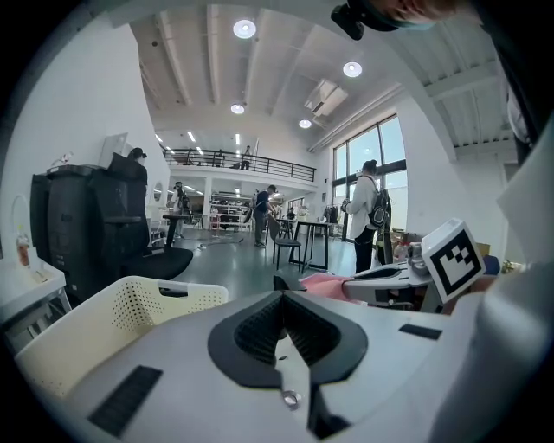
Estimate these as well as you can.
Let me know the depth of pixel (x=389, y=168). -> 3.07 m
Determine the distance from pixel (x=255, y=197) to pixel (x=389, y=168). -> 4.01 m
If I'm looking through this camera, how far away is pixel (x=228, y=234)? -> 4.61 m
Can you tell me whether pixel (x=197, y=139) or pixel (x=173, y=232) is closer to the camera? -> pixel (x=173, y=232)
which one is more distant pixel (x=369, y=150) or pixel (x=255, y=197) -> pixel (x=369, y=150)
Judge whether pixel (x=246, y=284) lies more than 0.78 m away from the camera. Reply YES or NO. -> YES
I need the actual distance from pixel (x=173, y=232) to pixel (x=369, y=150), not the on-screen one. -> 5.70 m
